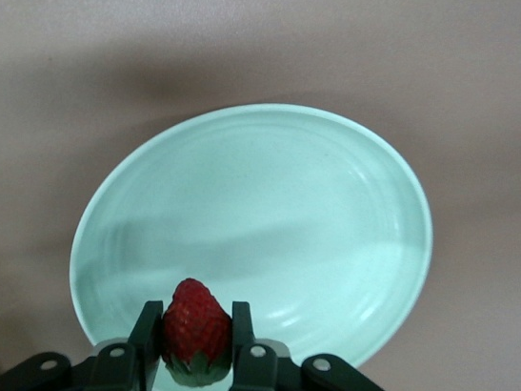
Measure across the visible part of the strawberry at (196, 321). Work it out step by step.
Real size ~ 4.0 cm
Edge pixels: (196, 280), (196, 386)
Size in the image = 386 - 280 = 106 px
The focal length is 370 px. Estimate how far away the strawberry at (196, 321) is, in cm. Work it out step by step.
Distance from the camera = focal length * real size / size in the image = 370 * 4.0 / 106 = 14.0 cm
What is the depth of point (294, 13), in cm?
17.3
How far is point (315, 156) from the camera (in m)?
0.195
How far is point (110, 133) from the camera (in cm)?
18.6
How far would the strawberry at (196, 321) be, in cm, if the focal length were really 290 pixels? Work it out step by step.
Distance from the camera = focal length * real size / size in the image = 290 * 4.0 / 106 = 10.9 cm
